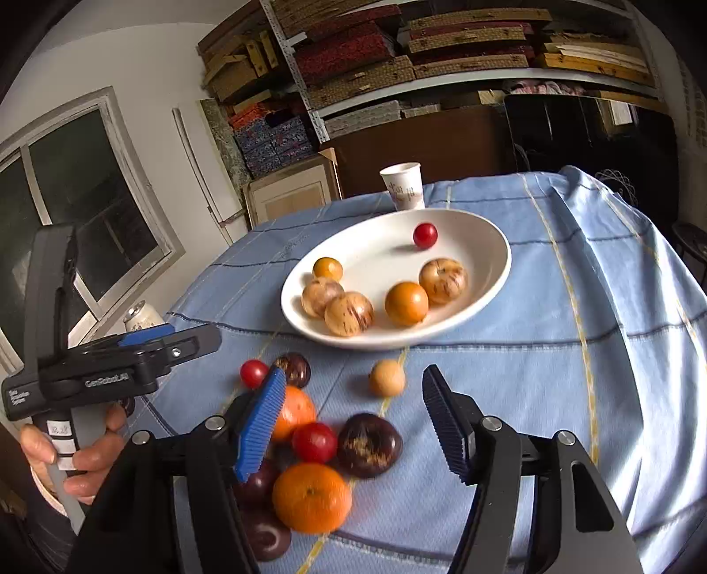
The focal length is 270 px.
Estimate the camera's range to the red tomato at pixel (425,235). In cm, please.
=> Maybe 32cm.
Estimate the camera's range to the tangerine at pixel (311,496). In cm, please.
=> Maybe 12cm.
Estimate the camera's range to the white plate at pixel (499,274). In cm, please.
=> Maybe 22cm.
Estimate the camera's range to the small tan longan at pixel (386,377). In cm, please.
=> Maybe 19cm.
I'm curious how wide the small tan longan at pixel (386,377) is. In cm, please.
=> Just about 3cm.
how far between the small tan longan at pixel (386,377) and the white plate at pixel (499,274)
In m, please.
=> It's about 0.13m.
